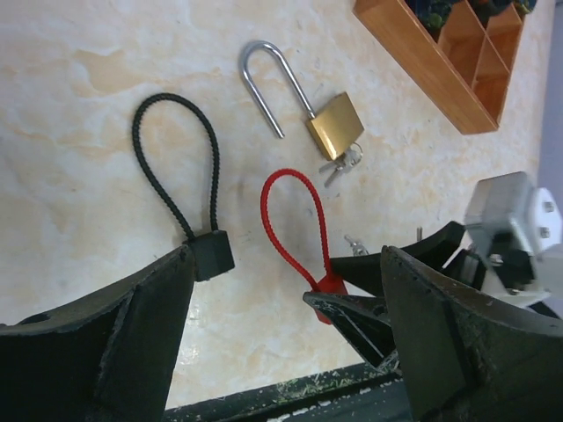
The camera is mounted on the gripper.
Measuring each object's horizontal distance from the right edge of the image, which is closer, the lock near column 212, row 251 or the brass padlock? the brass padlock
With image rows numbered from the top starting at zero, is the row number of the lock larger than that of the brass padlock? yes
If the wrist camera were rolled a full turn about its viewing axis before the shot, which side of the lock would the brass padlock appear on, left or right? right
